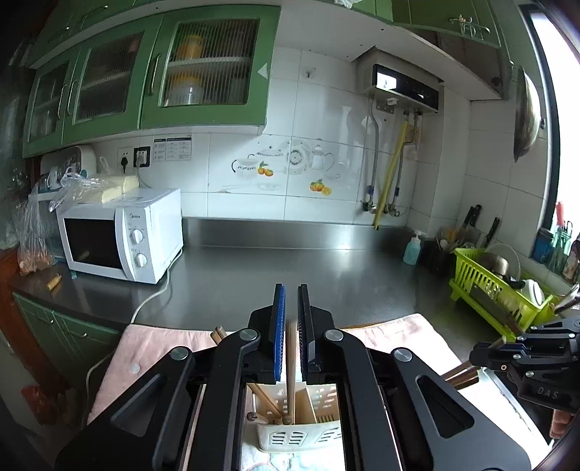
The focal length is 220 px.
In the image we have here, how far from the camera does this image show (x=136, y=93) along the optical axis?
421mm

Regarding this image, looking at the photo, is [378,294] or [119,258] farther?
[378,294]

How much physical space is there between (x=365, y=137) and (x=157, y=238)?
0.919 meters

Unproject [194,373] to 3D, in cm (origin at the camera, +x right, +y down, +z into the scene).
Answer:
(-3.5, 4.9, 6.2)

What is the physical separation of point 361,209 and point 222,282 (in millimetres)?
703

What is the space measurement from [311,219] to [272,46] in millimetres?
724

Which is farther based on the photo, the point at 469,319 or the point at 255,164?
the point at 255,164

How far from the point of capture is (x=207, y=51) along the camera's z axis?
0.462 meters

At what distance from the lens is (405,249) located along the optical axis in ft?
3.315

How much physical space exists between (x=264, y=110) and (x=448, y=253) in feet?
3.021

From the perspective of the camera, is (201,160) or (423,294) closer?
(423,294)

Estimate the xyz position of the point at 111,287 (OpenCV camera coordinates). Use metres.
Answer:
(-0.584, 0.171, 0.532)

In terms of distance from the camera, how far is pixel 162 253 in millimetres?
632

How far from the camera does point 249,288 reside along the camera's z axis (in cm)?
67.2

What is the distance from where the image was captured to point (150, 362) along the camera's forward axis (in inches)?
12.94

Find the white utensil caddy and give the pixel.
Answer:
[297,432]

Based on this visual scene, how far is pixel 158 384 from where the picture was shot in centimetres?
5.1

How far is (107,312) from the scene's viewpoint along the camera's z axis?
435 millimetres
